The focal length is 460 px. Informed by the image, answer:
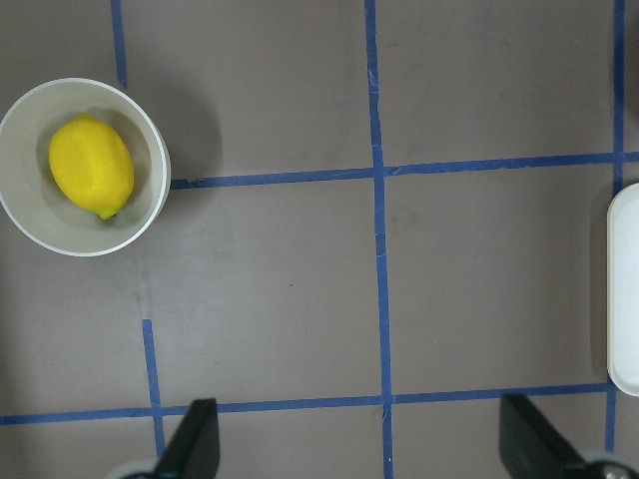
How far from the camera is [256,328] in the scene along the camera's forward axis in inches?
19.03

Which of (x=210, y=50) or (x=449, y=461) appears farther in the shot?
(x=449, y=461)

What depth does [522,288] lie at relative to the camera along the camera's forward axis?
0.477 metres

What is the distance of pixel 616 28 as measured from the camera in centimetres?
44.3

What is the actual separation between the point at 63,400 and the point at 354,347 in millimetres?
316

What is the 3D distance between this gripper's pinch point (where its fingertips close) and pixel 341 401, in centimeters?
35.2

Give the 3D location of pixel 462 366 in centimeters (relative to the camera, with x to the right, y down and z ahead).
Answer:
(14.8, 13.4, 48.8)

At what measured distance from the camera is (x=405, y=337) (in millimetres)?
484

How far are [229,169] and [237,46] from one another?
4.62 inches

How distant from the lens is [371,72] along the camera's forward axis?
0.450 m

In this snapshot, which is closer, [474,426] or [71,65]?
[71,65]

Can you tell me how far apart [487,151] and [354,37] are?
6.71 inches

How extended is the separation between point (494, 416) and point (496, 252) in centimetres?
17.7

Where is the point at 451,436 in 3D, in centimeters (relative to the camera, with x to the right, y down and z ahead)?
(14.0, 21.2, 49.8)

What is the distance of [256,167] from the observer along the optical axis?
1.516 ft

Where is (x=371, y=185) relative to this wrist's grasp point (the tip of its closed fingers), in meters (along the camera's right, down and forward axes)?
(0.039, -0.112, 0.304)

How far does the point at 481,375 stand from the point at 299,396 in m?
0.194

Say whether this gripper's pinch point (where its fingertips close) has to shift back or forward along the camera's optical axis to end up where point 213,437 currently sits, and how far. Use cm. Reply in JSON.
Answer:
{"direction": "back", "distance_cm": 2.1}

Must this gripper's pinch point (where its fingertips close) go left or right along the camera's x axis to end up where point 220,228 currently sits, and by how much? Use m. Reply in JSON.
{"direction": "left", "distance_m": 0.114}

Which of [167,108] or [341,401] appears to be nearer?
[167,108]

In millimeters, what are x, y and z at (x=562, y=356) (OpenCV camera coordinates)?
(253, 123, 486)

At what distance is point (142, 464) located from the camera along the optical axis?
0.503 meters

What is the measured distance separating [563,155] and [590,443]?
311 millimetres

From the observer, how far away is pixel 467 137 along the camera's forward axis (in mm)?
458

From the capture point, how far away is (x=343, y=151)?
0.460 meters
